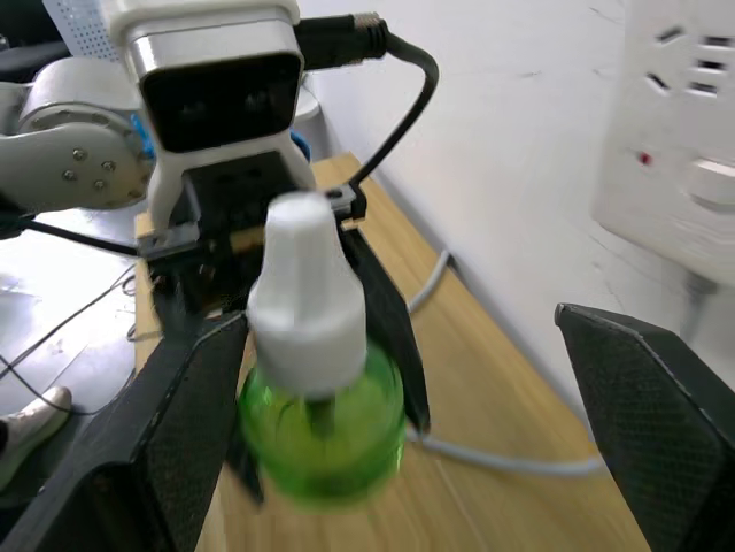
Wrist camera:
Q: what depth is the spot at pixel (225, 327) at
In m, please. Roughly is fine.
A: Roughly 0.09 m.
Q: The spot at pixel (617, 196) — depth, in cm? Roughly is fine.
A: The camera is 18 cm from the spot at pixel (617, 196).
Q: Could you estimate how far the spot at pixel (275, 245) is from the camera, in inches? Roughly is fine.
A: Approximately 3 in.
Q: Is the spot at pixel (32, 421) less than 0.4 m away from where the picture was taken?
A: No.
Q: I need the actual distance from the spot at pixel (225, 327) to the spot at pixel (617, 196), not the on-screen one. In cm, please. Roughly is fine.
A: Approximately 17 cm.
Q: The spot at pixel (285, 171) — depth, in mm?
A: It's roughly 152 mm from the lens.
